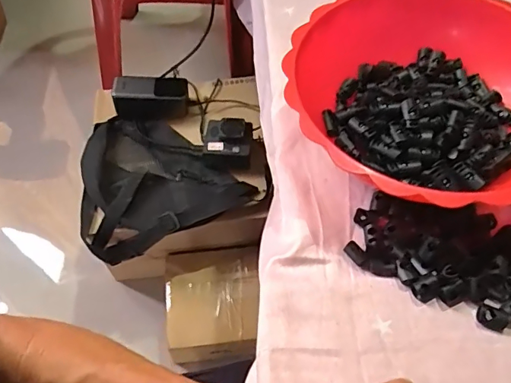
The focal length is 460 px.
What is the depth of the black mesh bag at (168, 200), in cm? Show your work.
Opposite edges: (83, 191), (258, 191)
Physical span ≈ 29.6 cm
Span in pixels = 258 - 83 = 175 px
Depth = focal length · physical span / span in pixels = 460 · 29.6 / 175 = 77.8 cm
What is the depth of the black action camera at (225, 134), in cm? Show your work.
Opposite edges: (203, 137), (252, 137)
Physical span ≈ 8.4 cm
Span in pixels = 252 - 203 = 49 px
Depth = focal length · physical span / span in pixels = 460 · 8.4 / 49 = 78.9 cm
